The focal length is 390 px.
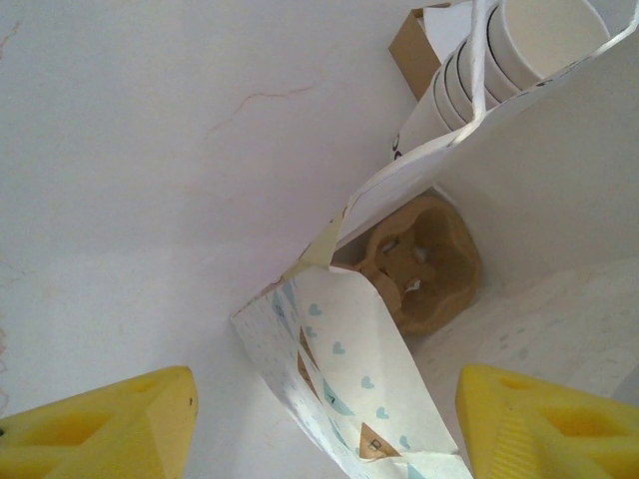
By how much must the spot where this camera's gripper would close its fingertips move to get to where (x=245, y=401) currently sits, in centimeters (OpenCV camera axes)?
(-6.2, 9.6, 22.1)

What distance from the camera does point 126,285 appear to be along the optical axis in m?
0.31

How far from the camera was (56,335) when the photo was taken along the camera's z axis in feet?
0.96

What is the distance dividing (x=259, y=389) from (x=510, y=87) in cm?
28.9

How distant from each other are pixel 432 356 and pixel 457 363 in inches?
1.35

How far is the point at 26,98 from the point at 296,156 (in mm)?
238

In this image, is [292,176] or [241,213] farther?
[292,176]

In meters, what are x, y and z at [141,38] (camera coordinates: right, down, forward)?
(-0.173, -0.195, 0.377)

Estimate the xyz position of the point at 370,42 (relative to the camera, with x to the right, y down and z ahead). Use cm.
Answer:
(5.9, -22.9, 45.4)

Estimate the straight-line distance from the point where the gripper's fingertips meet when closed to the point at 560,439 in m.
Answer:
0.05

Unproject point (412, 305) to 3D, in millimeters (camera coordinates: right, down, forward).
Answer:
(86, 62, 363)

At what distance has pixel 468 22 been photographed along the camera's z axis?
43.5 centimetres

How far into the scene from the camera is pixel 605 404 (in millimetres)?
69

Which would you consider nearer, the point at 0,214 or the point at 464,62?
the point at 464,62

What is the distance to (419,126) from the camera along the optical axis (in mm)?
344

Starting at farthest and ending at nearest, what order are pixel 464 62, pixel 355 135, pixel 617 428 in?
pixel 355 135 > pixel 464 62 > pixel 617 428

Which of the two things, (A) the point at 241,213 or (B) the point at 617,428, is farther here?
(A) the point at 241,213

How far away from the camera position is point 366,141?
414mm

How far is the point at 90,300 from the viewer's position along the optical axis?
0.30 metres

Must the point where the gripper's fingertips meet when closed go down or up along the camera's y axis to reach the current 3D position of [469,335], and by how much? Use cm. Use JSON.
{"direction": "down", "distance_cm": 3.7}

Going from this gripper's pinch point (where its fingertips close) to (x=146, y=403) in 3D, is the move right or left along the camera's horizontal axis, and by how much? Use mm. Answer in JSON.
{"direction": "left", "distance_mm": 34}

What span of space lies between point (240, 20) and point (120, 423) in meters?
0.44

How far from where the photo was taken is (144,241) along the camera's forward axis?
327 millimetres

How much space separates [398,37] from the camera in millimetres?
435

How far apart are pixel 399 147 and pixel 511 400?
34.1cm

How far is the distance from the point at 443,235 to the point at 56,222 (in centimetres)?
32.6

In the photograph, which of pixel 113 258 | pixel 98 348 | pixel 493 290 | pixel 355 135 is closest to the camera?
pixel 98 348
